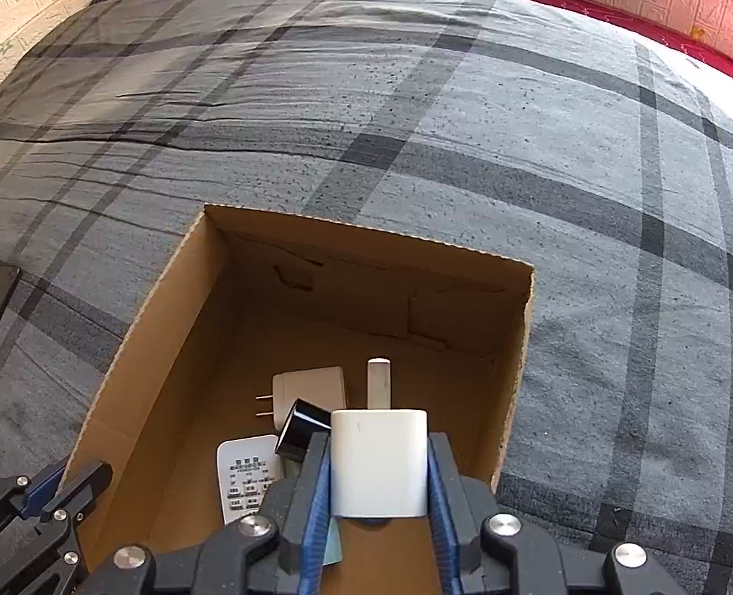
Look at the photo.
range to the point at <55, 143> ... 578 mm
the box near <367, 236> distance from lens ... 241 mm
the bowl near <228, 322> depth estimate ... not found
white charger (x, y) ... <381, 465>
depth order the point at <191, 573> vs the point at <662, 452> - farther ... the point at <662, 452>
